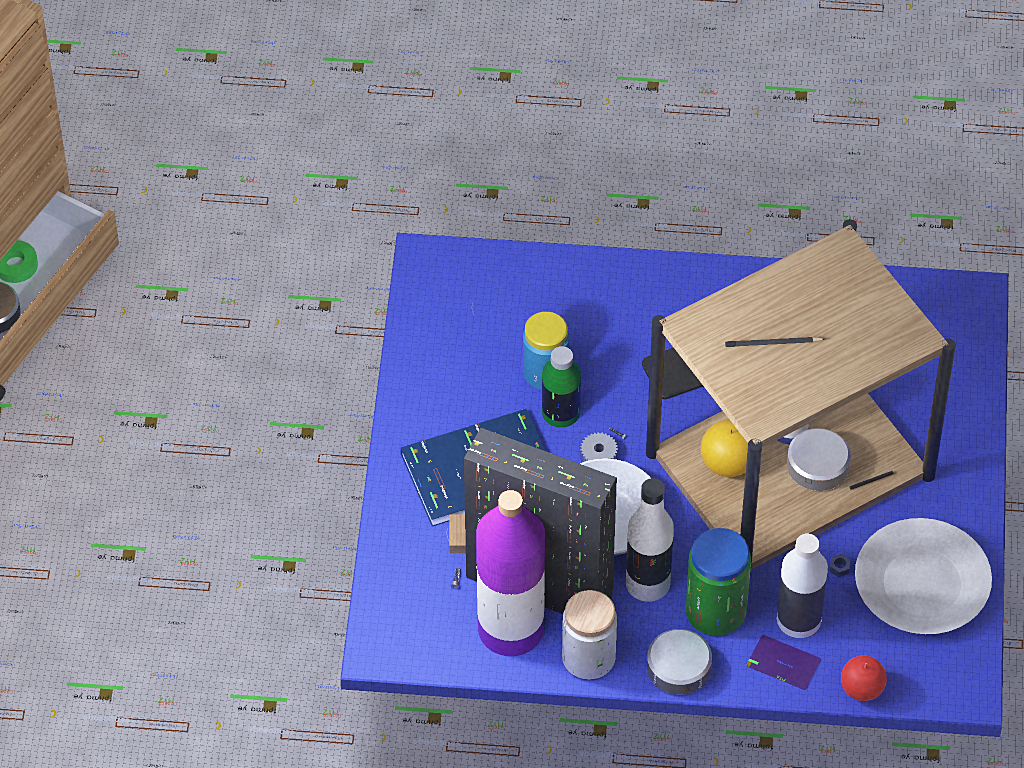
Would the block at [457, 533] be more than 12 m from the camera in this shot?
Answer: no
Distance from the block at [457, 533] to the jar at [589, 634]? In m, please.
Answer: 0.29
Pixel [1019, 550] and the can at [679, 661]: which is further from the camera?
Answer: pixel [1019, 550]
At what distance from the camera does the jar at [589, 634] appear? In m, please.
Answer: 5.04
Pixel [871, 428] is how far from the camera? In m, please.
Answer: 5.35
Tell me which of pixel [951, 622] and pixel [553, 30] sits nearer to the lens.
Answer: pixel [951, 622]
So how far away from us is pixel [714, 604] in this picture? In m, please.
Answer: 5.11
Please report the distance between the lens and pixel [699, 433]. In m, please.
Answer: 5.34
